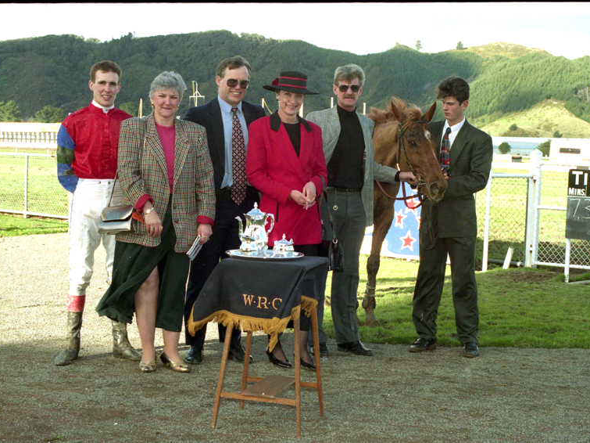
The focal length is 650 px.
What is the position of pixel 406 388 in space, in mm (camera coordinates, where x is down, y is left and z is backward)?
(1147, -768, -4473)

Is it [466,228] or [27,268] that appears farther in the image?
[27,268]

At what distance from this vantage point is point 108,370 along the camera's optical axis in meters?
4.73

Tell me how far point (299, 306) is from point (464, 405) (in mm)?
1364

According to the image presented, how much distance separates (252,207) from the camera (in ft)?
16.8

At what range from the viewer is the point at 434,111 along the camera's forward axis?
18.5 ft

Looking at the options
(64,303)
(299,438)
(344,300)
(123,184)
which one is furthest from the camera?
(64,303)

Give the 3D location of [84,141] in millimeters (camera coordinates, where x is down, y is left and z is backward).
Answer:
(-594, 1560, -4827)

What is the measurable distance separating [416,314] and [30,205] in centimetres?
1446

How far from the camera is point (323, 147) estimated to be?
17.2ft

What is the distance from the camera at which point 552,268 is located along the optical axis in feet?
33.9

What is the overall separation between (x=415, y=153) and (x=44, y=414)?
11.3 feet

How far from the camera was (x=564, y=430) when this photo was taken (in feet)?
12.3

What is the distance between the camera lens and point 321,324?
5.01 metres

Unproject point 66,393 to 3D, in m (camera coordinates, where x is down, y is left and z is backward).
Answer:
(1.10, 1.47, -4.17)

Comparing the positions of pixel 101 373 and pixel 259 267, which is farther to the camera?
pixel 101 373

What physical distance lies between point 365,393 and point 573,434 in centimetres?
130

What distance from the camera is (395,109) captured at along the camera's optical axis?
6247 millimetres

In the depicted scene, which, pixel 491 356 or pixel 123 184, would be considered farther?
pixel 491 356

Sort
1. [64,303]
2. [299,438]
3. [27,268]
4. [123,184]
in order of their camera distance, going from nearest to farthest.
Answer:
[299,438] → [123,184] → [64,303] → [27,268]

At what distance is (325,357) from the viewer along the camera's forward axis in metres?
5.24

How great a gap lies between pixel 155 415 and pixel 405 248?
7.58 meters

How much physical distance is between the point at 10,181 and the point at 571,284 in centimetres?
2345
